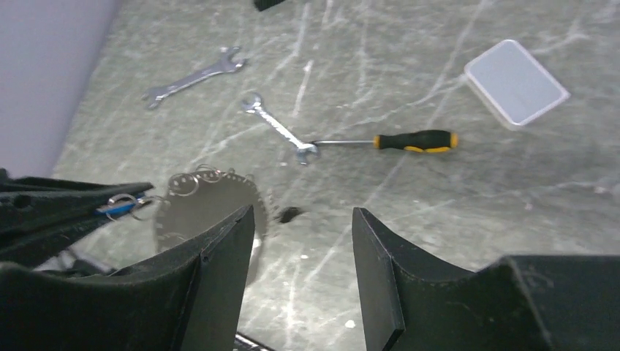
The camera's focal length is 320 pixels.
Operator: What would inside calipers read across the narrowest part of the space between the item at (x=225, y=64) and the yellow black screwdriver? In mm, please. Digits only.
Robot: 225
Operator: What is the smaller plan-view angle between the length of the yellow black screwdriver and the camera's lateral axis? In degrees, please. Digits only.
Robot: 7
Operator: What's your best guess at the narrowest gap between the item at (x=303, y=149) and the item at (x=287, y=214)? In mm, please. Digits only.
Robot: 67
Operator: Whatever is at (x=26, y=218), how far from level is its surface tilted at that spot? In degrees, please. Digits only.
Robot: 86
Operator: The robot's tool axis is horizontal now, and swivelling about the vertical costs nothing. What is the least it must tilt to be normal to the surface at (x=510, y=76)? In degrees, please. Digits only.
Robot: 89
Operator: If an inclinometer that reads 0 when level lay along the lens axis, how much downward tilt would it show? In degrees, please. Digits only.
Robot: 67
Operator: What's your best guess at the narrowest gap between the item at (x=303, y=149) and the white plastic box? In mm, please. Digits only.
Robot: 220
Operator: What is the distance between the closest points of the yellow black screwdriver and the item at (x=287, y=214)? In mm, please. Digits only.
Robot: 95
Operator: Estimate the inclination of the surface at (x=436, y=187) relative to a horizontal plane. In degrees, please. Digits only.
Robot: 0
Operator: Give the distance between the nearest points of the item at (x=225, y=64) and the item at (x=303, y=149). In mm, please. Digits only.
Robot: 63
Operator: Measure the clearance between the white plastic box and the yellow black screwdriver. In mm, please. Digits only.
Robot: 52
